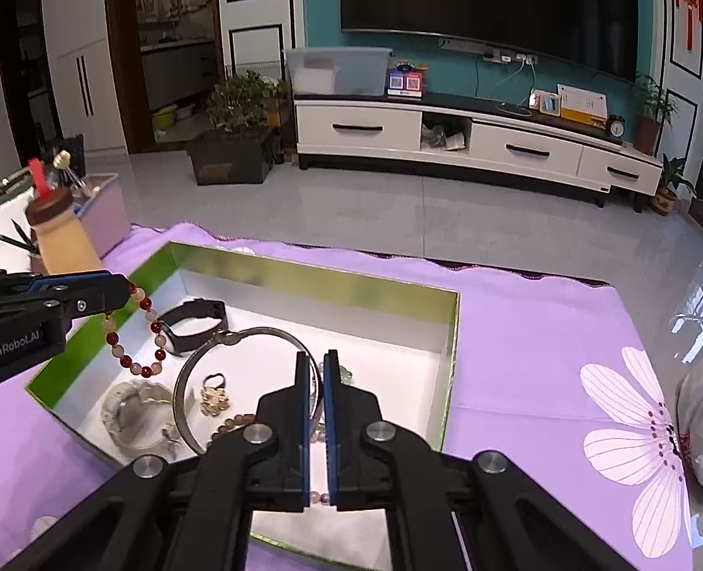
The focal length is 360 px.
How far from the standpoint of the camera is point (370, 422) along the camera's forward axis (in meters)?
0.088

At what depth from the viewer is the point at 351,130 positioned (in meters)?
1.609

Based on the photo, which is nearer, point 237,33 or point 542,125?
point 542,125

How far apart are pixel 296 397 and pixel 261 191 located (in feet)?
5.327

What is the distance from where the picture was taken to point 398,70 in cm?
149.0

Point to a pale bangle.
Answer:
(134, 414)

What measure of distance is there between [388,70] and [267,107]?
663 millimetres

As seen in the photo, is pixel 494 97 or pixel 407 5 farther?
pixel 494 97

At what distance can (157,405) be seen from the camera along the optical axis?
259 millimetres

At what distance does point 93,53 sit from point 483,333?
2930mm

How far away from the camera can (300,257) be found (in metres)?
0.431

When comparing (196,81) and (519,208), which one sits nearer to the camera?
(519,208)

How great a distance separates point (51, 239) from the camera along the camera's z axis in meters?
0.285

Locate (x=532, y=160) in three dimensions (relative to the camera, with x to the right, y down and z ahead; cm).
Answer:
(90.4, -60.0, 153.6)

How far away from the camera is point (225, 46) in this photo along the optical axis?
1640 mm

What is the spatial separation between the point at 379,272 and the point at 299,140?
1.492m

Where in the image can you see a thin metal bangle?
[230, 341]

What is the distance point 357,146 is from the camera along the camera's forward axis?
1.657m

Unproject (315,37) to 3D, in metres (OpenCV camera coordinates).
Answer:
(-0.165, -1.332, 1.597)
